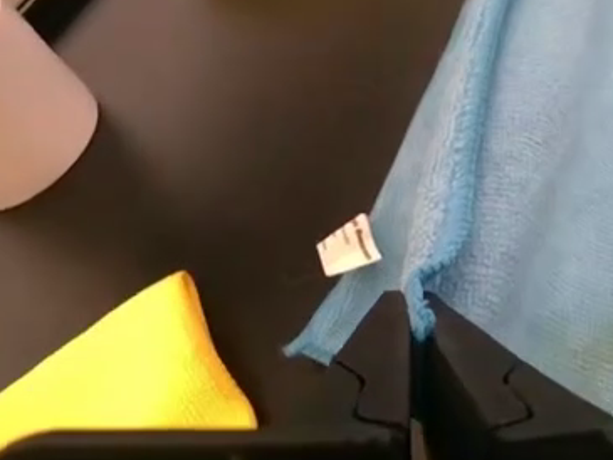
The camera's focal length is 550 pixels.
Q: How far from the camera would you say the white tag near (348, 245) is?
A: 20.4 cm.
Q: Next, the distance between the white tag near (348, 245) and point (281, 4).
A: 18.5 cm.
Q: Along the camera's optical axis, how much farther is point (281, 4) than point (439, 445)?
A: 24.2 cm.
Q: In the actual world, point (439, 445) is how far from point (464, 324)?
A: 1.9 cm.
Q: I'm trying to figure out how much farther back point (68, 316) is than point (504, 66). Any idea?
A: 5.6 cm.
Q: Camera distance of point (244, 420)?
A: 18.5 cm.
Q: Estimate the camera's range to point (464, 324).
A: 8.6 cm.
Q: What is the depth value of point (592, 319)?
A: 15.1 cm.
